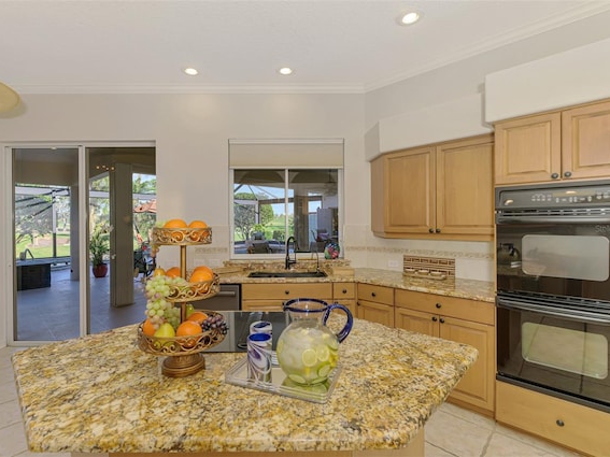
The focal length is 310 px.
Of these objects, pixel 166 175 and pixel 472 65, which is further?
pixel 166 175

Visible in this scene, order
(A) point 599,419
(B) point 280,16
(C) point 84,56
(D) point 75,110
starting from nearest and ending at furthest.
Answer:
(A) point 599,419 < (B) point 280,16 < (C) point 84,56 < (D) point 75,110

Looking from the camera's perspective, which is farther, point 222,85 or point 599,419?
point 222,85

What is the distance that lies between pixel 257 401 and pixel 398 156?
8.78 feet

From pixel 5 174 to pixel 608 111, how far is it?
215 inches

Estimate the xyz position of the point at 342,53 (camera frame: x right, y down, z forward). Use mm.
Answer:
(340, -1617, 2890)

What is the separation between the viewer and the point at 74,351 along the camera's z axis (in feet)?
3.98

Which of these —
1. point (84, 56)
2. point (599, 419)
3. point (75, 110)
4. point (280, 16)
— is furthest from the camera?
point (75, 110)

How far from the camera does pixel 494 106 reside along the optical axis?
7.44 ft

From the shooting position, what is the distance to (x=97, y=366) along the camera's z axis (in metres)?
1.08

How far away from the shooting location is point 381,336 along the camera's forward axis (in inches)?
57.0

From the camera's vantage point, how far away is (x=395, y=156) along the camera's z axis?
308 centimetres

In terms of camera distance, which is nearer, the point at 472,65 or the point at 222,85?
the point at 472,65

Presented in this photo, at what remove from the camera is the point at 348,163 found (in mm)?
3614

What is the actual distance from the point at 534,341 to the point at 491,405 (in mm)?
575

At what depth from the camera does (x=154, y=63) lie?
298cm

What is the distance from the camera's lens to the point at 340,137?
142 inches

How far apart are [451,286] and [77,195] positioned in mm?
4080

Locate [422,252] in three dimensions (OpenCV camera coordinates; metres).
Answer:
(1.20, 0.24, 3.26)

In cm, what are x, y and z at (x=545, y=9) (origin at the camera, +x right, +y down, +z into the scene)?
(178, -163, 240)

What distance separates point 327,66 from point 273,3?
102 centimetres

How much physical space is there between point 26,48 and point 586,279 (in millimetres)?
4638

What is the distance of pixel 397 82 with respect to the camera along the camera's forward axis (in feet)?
11.0
